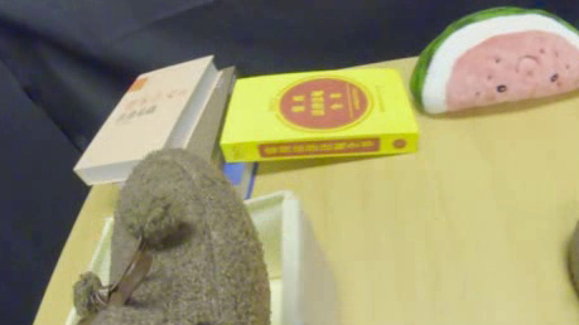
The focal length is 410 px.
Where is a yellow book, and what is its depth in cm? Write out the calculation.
Position in the image: (318, 112)
Edge pixels: (225, 119), (413, 109)
Span in the image = √((413 − 225)² + (119 − 109)²) = 188 px
Actual span ≈ 26.4 cm
Depth = focal length × actual span ÷ span in the image = 410 × 26.4 ÷ 188 = 57.6 cm
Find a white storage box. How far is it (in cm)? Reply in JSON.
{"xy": [295, 263], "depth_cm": 26.8}
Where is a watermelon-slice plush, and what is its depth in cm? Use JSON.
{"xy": [508, 56], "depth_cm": 44.9}
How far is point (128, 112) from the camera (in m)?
0.64
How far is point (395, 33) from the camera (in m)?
0.74
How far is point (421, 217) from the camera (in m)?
0.44
